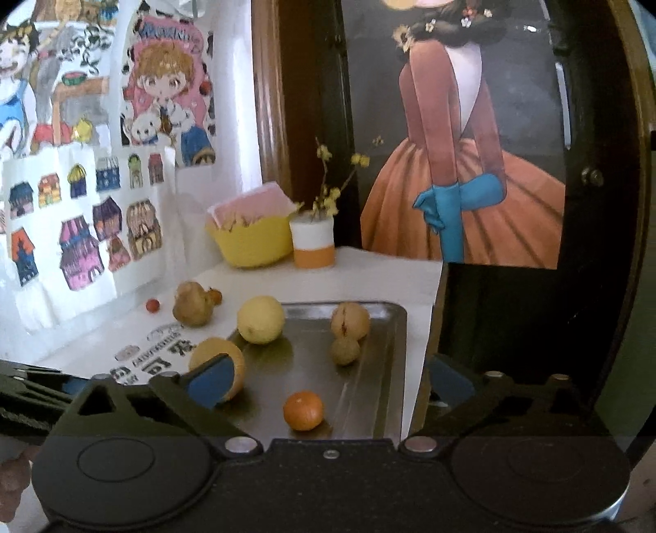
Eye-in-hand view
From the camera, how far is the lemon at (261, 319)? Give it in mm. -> 332 mm
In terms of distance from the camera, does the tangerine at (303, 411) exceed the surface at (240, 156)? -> no
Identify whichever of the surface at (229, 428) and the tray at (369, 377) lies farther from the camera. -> the tray at (369, 377)
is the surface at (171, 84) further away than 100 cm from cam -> no
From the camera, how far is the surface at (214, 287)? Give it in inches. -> 21.3 in
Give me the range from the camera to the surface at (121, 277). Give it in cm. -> 43.2 cm
